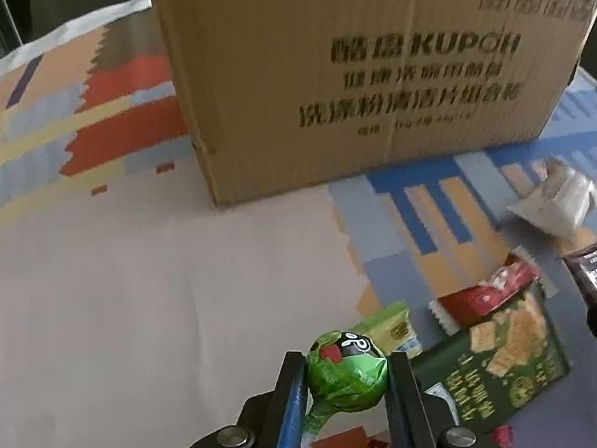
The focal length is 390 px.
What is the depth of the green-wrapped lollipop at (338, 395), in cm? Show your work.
True size ≈ 2.0 cm
Opposite edges: (312, 394), (380, 399)
Size in pixels = sqrt((380 - 312)^2 + (399 - 394)^2) = 68 px
Distance from the camera = focal length * true size / size in pixels = 390 * 2.0 / 68 = 11.5 cm
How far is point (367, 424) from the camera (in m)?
0.162
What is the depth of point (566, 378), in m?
0.171
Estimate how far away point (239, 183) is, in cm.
20.2
